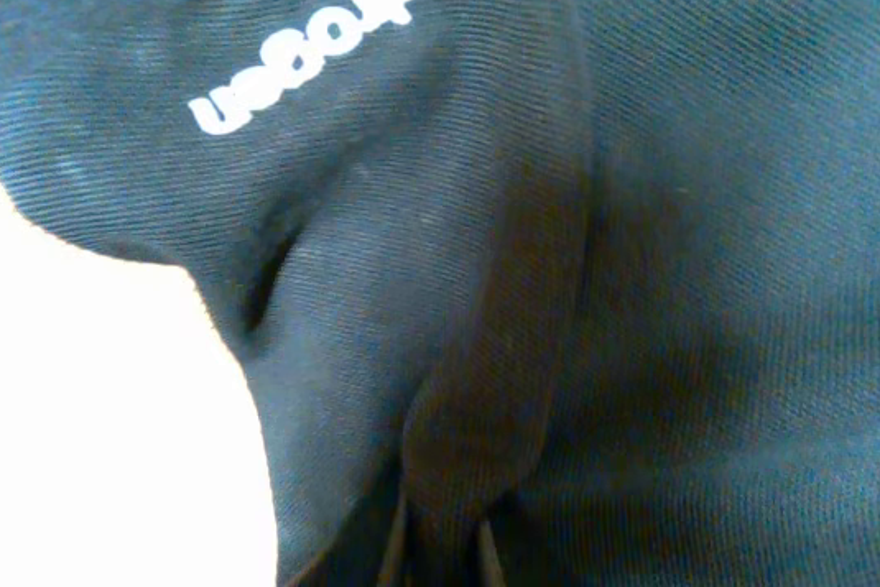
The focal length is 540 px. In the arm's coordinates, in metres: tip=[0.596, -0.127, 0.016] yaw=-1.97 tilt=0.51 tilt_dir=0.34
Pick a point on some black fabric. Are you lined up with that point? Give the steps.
Black fabric: at (571, 247)
Spot straight below the gripper: (438, 481)
Gap right in the picture ≈ 0.022 m
Gap up in the picture ≈ 0.042 m
Picture right, in the arm's axes = (cos(yaw), sin(yaw)) = (cos(-1.97), sin(-1.97)) = (-0.389, -0.921)
Picture up, in the arm's axes = (-sin(yaw), cos(yaw)) = (0.921, -0.389)
Move = gap right × picture right + gap up × picture up = 0.022 × (-0.389, -0.921) + 0.042 × (0.921, -0.389) = (0.030, -0.037) m
New position = tip + move = (0.596, -0.127) + (0.030, -0.037) = (0.626, -0.164) m
Distance to move = √(0.030² + (-0.037)²) = 0.048 m
Lined up (within 0.02 m)? 0.048 ≥ 0.02, so no
